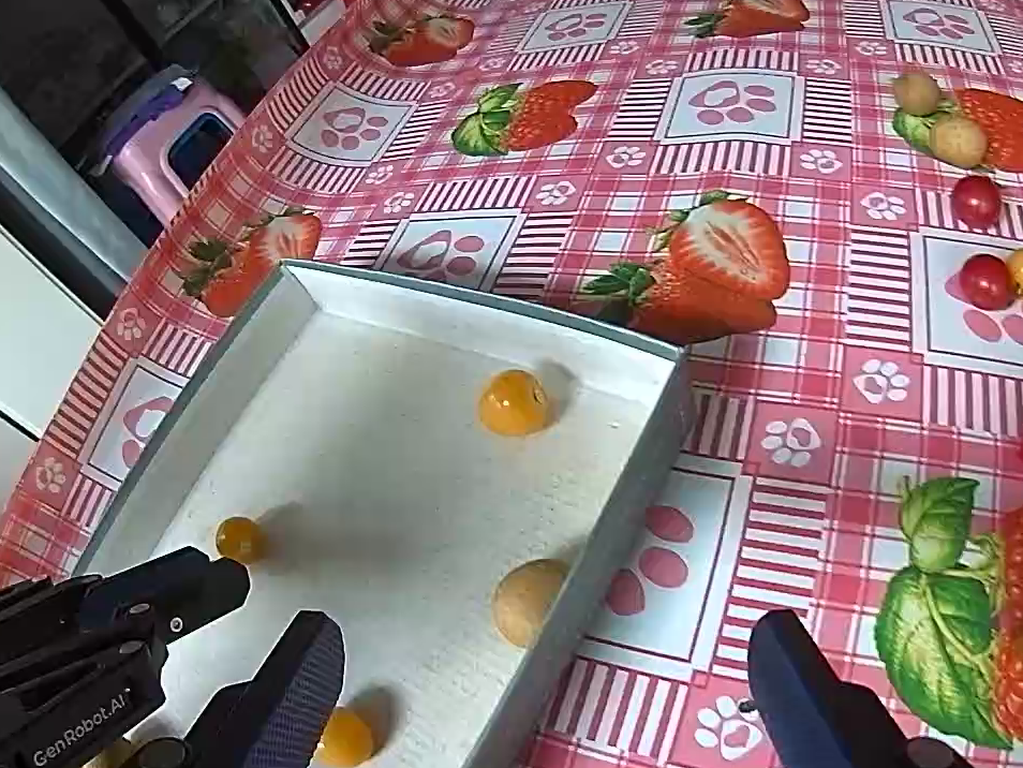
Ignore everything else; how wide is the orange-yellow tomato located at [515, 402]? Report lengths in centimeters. Looks like 2.5 cm.
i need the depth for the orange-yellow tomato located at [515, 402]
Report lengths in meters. Roughly 0.230 m.
